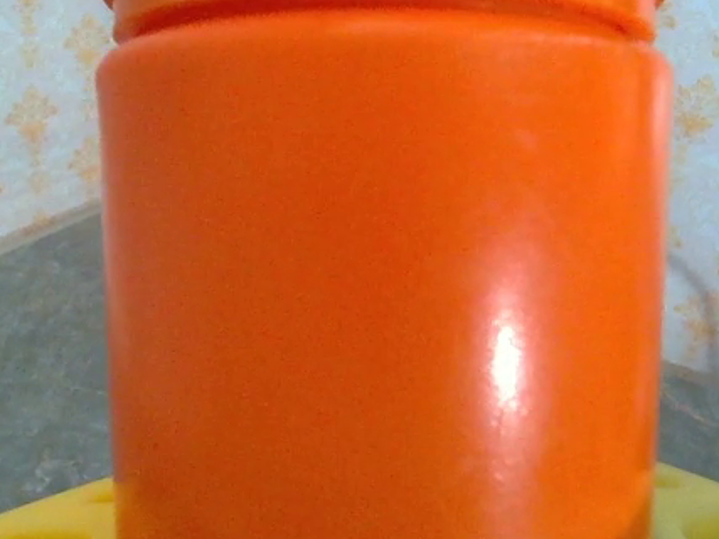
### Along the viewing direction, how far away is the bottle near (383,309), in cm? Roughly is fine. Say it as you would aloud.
Five centimetres.

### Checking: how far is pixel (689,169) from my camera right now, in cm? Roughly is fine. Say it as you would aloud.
Fifty-seven centimetres.

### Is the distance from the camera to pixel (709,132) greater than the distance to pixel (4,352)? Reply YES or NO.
YES.

